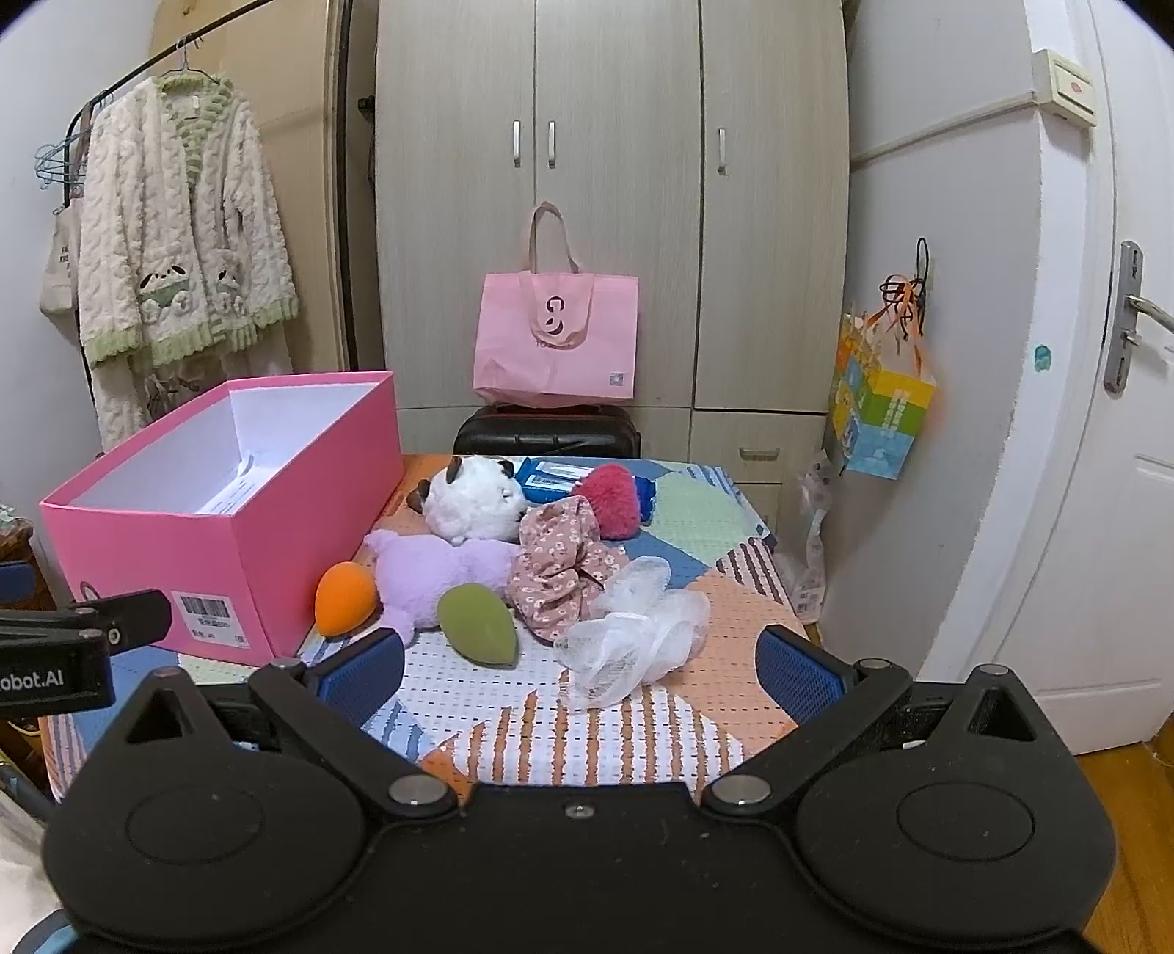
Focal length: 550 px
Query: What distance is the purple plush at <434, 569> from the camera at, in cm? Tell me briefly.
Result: The purple plush at <434, 569> is at a depth of 34.5 cm.
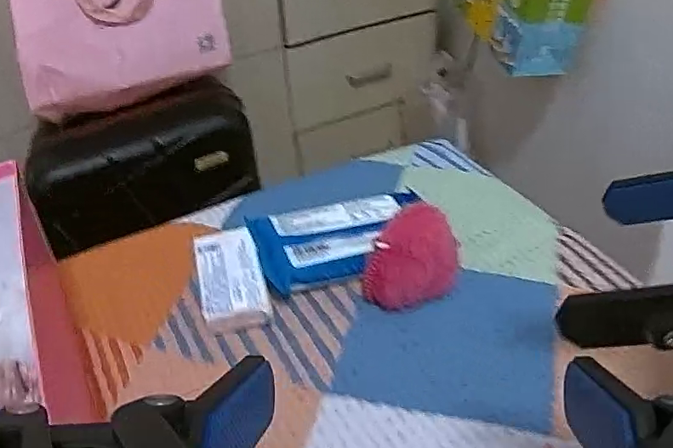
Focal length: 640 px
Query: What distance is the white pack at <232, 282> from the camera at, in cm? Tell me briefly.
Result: The white pack at <232, 282> is at a depth of 38.1 cm.
